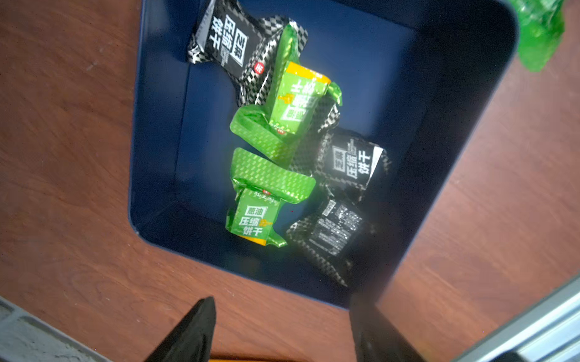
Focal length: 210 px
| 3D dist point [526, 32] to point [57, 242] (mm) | 479 |
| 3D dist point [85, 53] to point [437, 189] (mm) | 292 |
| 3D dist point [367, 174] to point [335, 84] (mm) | 67 |
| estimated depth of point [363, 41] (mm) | 159 |
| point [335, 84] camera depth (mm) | 157 |
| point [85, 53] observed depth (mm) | 179 |
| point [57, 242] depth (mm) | 241 |
